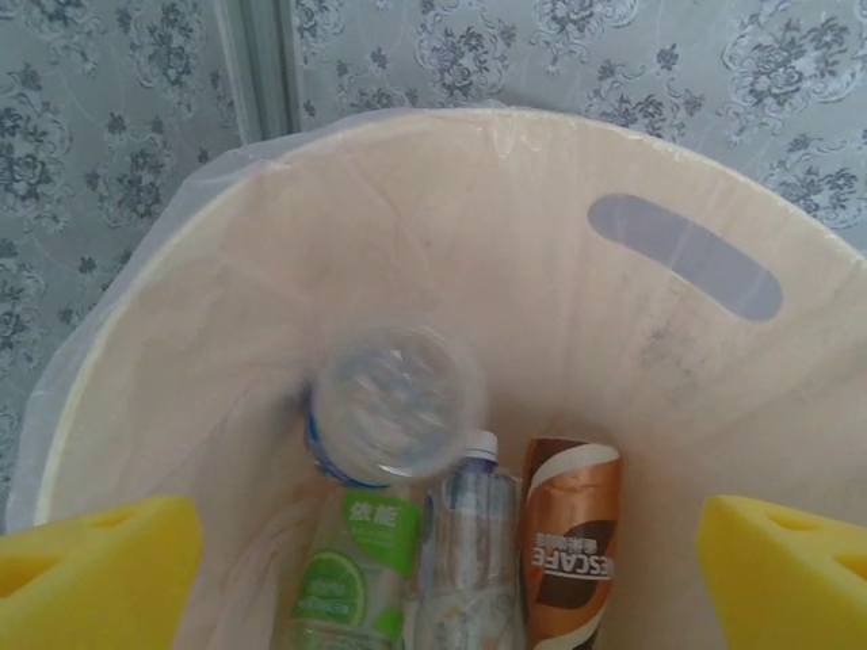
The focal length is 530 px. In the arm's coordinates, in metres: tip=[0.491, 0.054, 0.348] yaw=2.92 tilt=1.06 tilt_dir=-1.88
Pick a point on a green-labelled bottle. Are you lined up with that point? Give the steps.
Green-labelled bottle: at (355, 568)
Going straight down, the gripper lands at: (381, 632)
Offset right in the picture: about -0.015 m
Offset up in the picture: about 0.028 m
Picture right, in the arm's axes = (cos(yaw), sin(yaw)) = (cos(2.92), sin(2.92)) = (-0.976, 0.220)
Picture up, in the arm's axes = (-sin(yaw), cos(yaw)) = (-0.220, -0.976)
Move = offset right * picture right + offset up * picture up = -0.015 * (-0.976, 0.220) + 0.028 * (-0.220, -0.976) = (0.008, -0.031) m
Target = tip + move = (0.491, 0.054) + (0.008, -0.031) = (0.499, 0.023) m
Distance to move = sqrt(0.008^2 + (-0.031)^2) = 0.032 m
Lined up (within 0.02 m)? 0.032 >= 0.02, so no
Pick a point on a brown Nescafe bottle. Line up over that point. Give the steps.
Brown Nescafe bottle: at (572, 534)
Going straight down, the gripper lands at: (381, 632)
Offset right in the picture: about 0.100 m
Offset up in the picture: about 0.049 m
Picture right, in the arm's axes = (cos(yaw), sin(yaw)) = (cos(2.92), sin(2.92)) = (-0.976, 0.220)
Picture up, in the arm's axes = (-sin(yaw), cos(yaw)) = (-0.220, -0.976)
Move = offset right * picture right + offset up * picture up = 0.100 * (-0.976, 0.220) + 0.049 * (-0.220, -0.976) = (-0.108, -0.026) m
Target = tip + move = (0.491, 0.054) + (-0.108, -0.026) = (0.383, 0.028) m
Distance to move = sqrt((-0.108)^2 + (-0.026)^2) = 0.111 m
Lined up already (within 0.02 m)? 0.111 >= 0.02, so no
